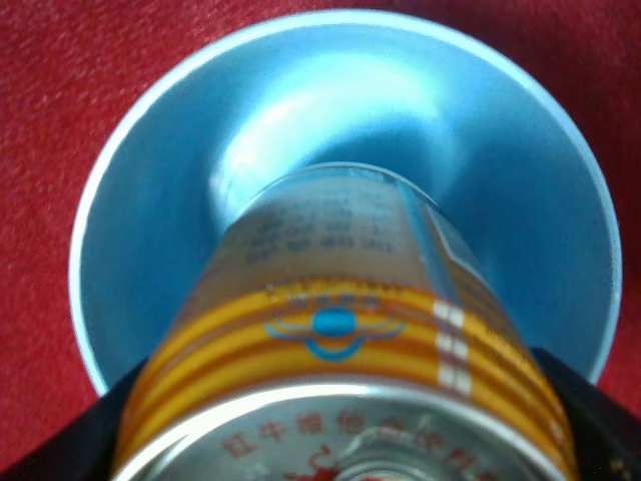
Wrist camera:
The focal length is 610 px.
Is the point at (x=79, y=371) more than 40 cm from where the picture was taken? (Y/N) N
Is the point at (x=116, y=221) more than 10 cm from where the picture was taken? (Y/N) Y
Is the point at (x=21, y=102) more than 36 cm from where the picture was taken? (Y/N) N
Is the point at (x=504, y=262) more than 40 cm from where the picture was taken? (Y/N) N
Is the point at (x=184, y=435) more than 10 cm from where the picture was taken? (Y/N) N
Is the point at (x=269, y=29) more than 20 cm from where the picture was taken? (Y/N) N
